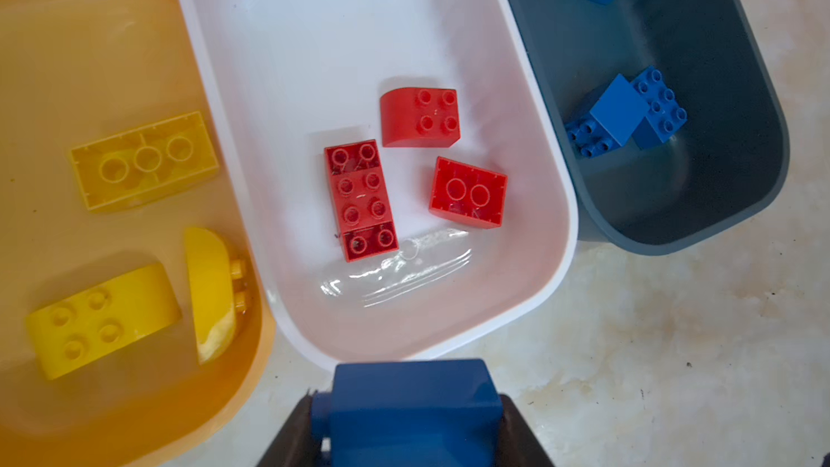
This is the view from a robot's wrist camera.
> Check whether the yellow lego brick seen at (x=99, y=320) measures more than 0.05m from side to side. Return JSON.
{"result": false}
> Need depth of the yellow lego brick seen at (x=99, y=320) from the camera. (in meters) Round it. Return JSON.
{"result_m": 0.19}
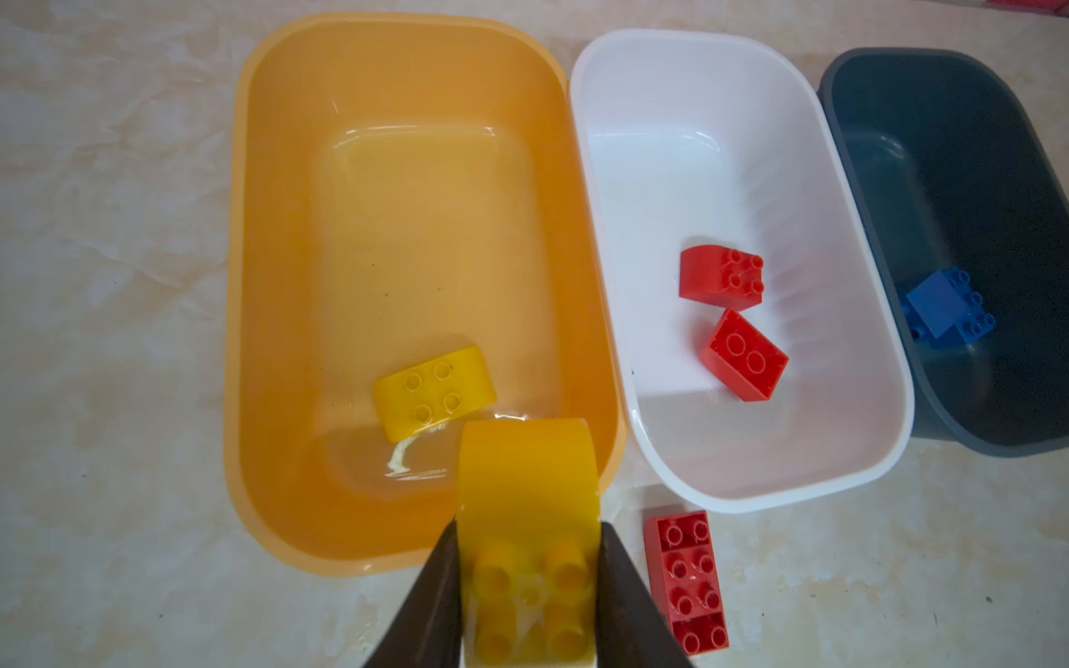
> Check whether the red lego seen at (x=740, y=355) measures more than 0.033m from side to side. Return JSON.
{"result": true}
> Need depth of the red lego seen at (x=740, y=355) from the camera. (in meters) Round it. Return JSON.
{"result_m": 0.23}
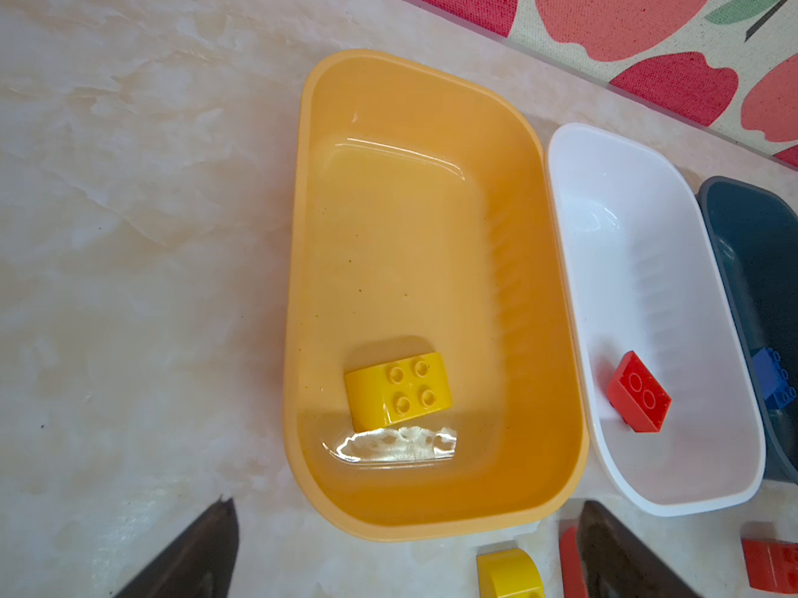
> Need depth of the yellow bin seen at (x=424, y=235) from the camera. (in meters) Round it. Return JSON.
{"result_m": 0.29}
